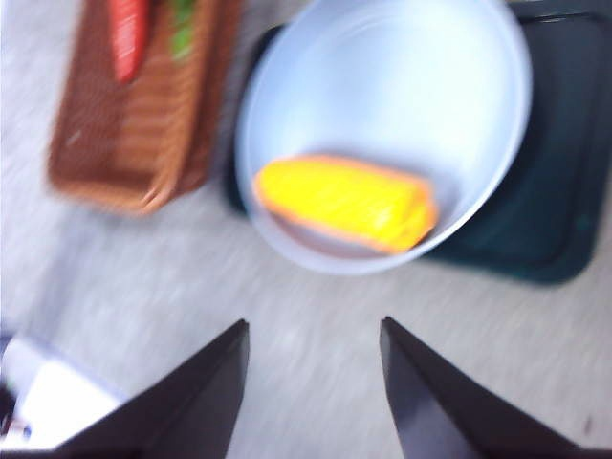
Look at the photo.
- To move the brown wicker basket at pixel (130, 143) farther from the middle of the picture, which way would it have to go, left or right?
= left
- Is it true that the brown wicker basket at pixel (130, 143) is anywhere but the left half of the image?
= no
